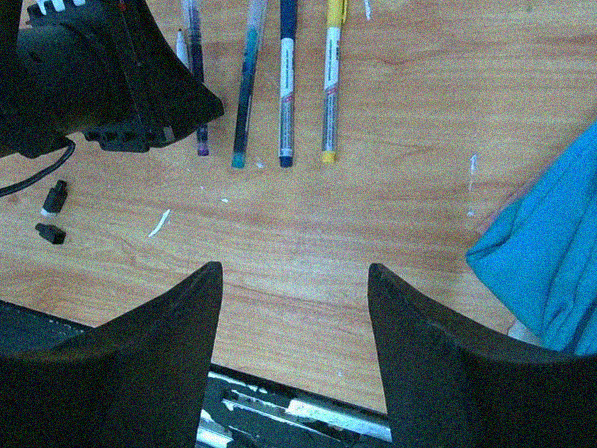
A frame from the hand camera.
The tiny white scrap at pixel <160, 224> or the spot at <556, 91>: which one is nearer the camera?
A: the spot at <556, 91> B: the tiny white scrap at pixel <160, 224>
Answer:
A
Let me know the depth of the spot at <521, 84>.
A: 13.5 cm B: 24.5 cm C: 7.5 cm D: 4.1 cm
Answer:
B
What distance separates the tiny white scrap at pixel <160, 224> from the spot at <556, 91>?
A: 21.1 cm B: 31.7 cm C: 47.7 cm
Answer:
B
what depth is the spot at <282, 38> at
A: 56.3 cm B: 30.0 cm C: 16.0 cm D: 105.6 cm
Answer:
B
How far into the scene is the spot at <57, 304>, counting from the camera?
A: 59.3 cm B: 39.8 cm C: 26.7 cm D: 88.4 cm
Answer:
B
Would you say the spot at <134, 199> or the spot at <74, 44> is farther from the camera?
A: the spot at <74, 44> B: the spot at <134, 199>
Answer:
B
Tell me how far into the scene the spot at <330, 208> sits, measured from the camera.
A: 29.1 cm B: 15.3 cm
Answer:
A
